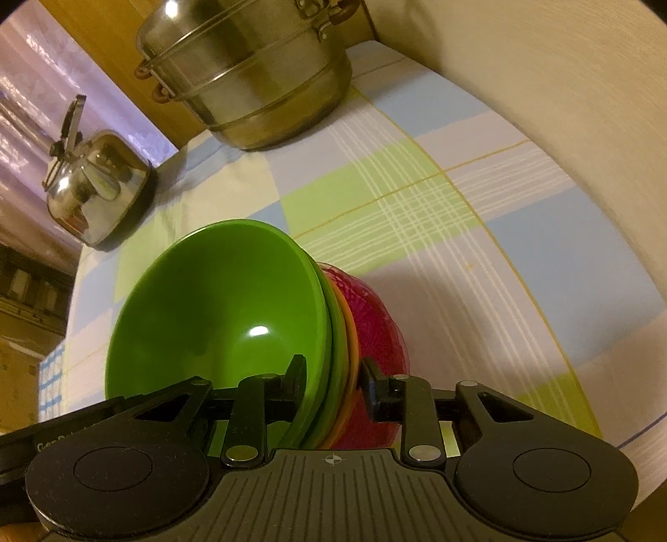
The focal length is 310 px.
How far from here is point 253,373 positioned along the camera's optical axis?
177 millimetres

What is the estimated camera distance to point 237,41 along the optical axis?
0.897ft

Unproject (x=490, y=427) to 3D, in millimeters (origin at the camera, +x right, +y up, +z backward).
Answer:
(38, -34, -62)

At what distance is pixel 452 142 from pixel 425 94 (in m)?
0.118

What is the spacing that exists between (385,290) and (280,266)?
5.20 inches

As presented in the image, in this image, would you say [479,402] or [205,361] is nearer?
[479,402]

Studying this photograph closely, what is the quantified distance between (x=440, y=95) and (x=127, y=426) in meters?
0.457

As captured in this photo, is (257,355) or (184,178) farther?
(184,178)

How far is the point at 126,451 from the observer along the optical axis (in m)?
0.049

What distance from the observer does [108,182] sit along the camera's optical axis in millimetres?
419

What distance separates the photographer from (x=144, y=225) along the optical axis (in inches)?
19.96

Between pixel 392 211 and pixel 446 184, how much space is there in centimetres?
6.3

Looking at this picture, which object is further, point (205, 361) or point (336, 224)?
point (336, 224)

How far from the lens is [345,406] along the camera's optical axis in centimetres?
11.1

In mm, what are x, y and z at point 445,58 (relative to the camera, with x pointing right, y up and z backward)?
(169, 331, -340)

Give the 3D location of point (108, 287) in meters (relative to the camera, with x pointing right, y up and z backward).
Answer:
(-0.411, -0.001, -0.475)

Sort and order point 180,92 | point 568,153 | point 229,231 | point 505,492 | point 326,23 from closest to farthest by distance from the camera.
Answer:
point 505,492, point 229,231, point 568,153, point 326,23, point 180,92

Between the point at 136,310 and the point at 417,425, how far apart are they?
16.5 centimetres

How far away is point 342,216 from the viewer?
0.317m

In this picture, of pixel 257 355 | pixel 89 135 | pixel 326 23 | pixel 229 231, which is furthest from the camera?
pixel 89 135

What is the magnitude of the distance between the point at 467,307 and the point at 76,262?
239.7cm

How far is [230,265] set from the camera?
169 millimetres

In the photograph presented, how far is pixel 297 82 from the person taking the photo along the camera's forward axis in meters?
0.340
